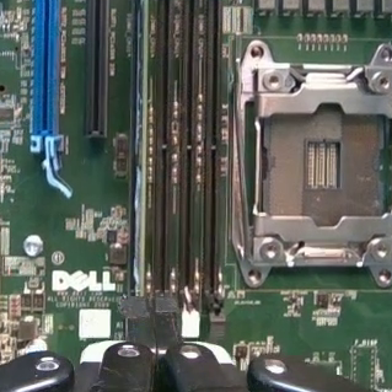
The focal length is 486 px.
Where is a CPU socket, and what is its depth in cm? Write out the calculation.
Position in the image: (325, 157)
Endpoints: (322, 65), (322, 267)
Size in pixels = 267 - 65 = 202 px
True size ≈ 8.4 cm
Depth = focal length × true size / size in pixels = 486 × 8.4 / 202 = 20.2 cm
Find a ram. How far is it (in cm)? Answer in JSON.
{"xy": [137, 119], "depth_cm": 20.2}
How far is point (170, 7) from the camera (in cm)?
20.2
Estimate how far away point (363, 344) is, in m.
0.206
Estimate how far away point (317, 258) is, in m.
0.200
